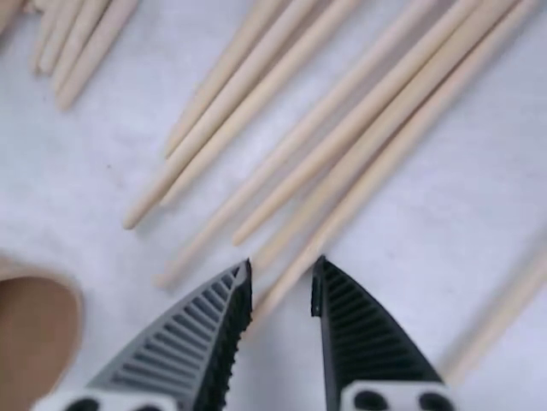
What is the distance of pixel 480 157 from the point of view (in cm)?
12.0

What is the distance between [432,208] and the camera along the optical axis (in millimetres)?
127

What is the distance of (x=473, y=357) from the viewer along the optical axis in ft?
0.417

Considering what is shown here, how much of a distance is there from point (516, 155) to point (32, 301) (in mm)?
202

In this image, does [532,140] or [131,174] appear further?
[131,174]

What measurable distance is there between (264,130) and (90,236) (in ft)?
0.294

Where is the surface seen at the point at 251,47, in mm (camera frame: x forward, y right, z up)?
(130, -7, 53)

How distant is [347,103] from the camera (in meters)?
0.127

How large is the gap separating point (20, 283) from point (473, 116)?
196mm

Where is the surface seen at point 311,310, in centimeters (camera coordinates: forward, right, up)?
(14.0, 1.4, -3.8)

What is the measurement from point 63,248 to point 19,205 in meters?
0.028

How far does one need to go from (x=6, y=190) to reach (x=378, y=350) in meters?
0.169

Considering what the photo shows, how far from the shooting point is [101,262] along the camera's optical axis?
0.549 feet

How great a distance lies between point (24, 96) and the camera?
0.159m

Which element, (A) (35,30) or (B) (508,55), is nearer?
(B) (508,55)

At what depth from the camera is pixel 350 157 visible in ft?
0.412

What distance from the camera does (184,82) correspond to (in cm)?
14.1

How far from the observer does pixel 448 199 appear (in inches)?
4.91

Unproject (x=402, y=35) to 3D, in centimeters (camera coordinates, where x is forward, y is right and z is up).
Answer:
(11.7, 3.9, 5.1)

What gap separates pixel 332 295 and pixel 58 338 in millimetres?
136
